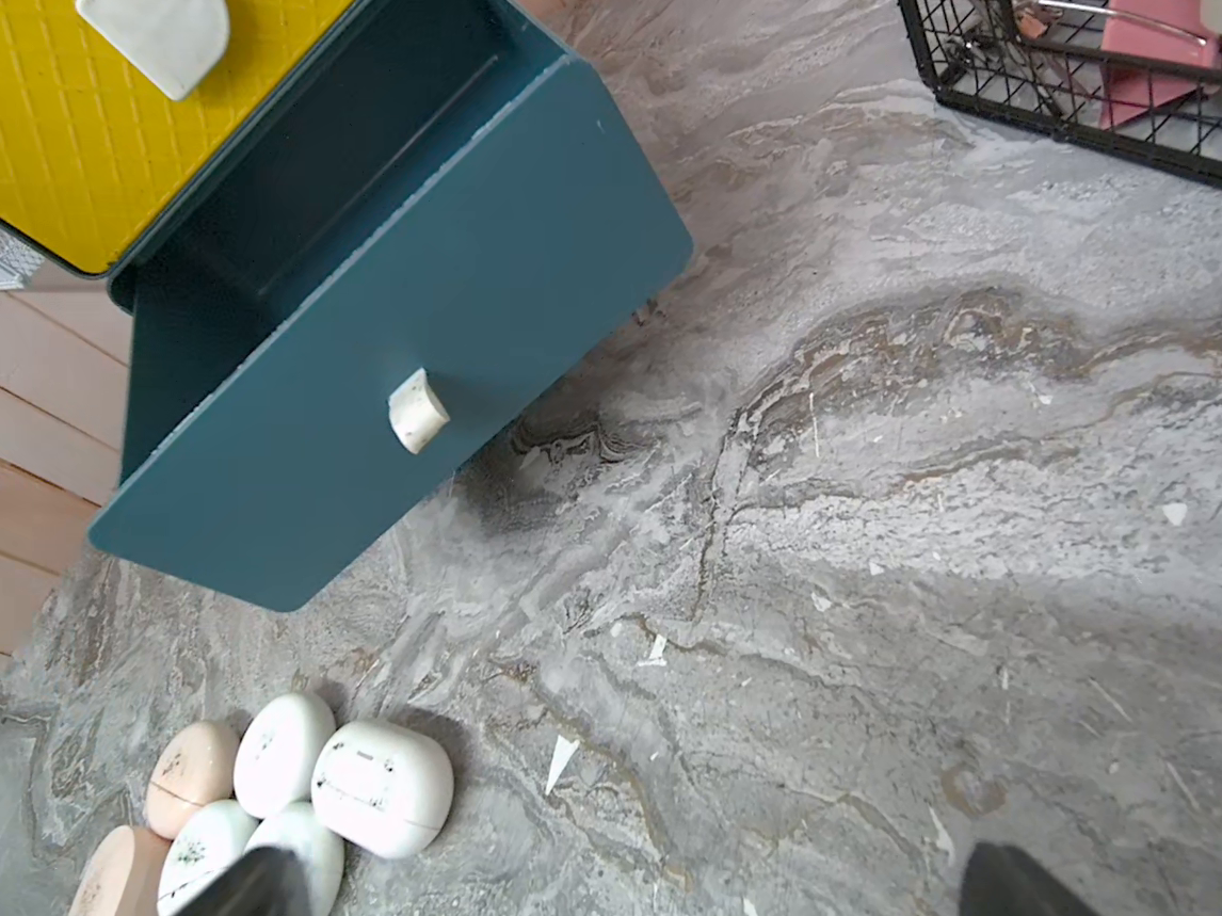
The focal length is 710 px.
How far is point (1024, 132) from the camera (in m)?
0.27
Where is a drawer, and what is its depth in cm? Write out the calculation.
Position in the image: (441, 224)
Opposite edges: (103, 548), (591, 68)
Span in the image = √((591 − 103)² + (548 − 68)²) = 685 px
Physical span ≈ 18.4 cm
Depth = focal length × physical span / span in the image = 710 × 18.4 / 685 = 19.1 cm
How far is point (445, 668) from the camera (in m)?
0.31
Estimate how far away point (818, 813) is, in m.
0.20
